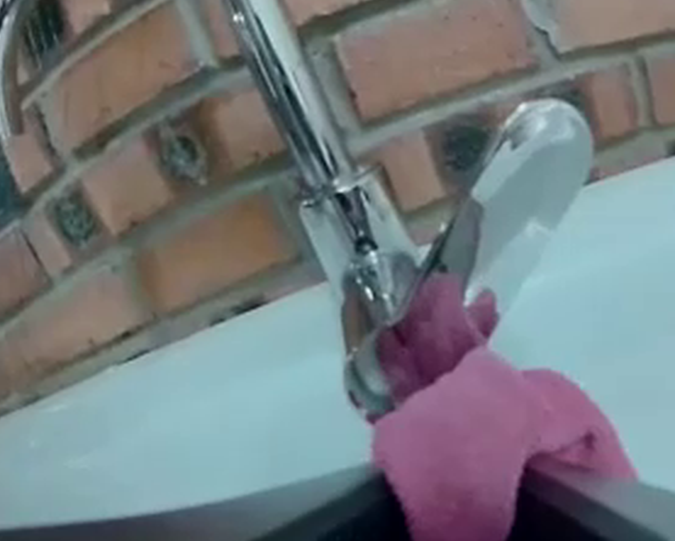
When you look at this picture and think about how far things are from the camera, which would you say is nearer, the surface at (x=568, y=396) or the surface at (x=137, y=266)? -> surface at (x=568, y=396)
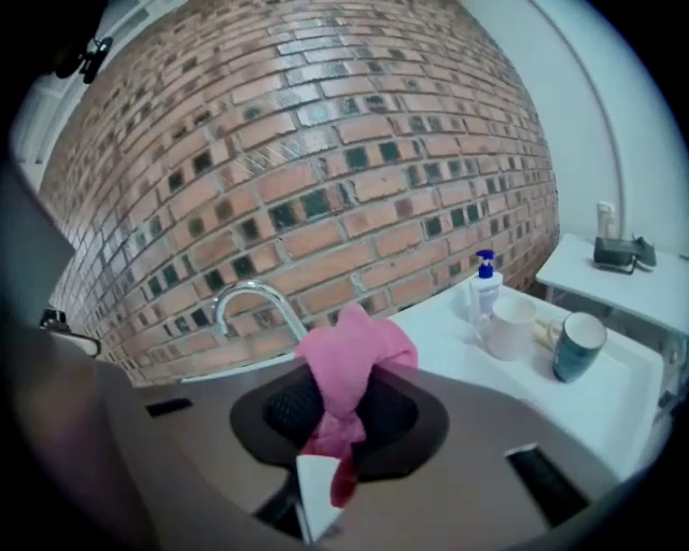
When you look at this picture and think about how far things are from the camera, which would you say is nearer, the surface at (x=421, y=208) or the surface at (x=314, y=172)? -> surface at (x=314, y=172)
